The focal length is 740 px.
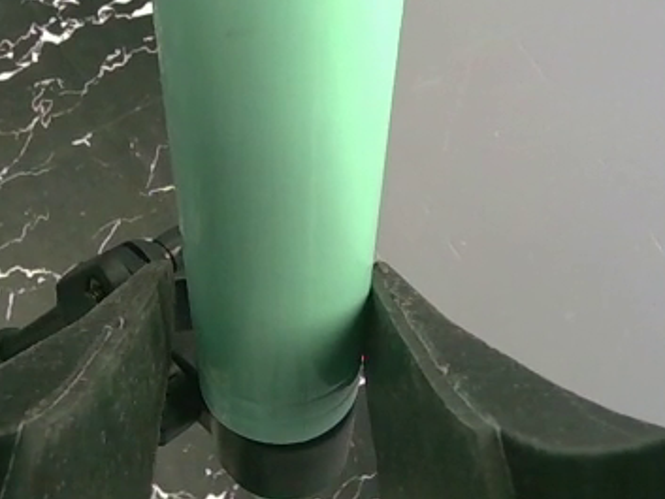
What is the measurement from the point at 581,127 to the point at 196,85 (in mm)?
376

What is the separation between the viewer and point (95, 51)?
0.530m

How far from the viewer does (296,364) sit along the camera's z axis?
0.415 feet

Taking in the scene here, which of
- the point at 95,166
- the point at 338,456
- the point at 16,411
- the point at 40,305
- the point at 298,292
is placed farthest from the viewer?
the point at 95,166

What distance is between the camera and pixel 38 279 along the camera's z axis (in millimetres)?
471

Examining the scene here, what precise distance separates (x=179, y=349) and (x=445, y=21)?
0.344 meters

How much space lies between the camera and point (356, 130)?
0.102 metres

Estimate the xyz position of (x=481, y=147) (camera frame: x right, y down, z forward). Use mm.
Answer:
(95, -66, 482)

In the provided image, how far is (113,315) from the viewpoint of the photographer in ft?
0.364

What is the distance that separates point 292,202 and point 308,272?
0.014 metres

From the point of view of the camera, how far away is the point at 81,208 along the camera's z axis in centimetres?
49.8

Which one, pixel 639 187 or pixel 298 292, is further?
pixel 639 187

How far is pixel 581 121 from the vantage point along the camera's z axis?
1.410 ft

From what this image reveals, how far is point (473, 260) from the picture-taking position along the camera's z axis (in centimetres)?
53.7

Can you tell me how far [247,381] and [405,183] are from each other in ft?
1.370

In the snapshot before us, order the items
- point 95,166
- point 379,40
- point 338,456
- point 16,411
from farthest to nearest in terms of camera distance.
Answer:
point 95,166
point 338,456
point 379,40
point 16,411

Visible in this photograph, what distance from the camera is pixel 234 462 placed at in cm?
14.8

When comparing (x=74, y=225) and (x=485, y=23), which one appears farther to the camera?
(x=74, y=225)

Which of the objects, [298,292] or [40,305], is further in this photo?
[40,305]

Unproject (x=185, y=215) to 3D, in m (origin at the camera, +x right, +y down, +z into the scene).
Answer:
(-0.023, -0.005, 0.115)

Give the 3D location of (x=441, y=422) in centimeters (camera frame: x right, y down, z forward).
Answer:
(1.2, 1.9, 8.3)

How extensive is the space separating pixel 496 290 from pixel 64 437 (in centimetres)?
48.9

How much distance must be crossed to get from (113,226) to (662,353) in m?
0.367
